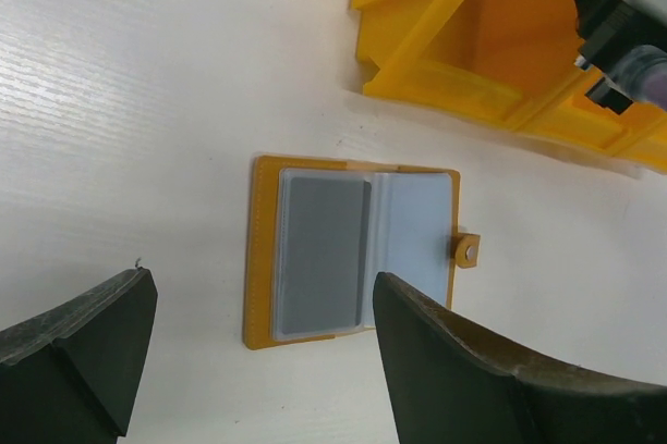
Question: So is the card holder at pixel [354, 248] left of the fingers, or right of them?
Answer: right

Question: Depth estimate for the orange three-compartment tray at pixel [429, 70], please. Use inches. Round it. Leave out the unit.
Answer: 9

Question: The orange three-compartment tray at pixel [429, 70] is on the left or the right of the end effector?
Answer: right

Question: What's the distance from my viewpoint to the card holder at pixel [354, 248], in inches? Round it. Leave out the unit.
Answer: 11

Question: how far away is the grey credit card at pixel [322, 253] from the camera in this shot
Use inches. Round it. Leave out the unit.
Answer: 11

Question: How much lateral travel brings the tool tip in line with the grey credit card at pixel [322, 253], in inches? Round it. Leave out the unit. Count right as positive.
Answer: +1

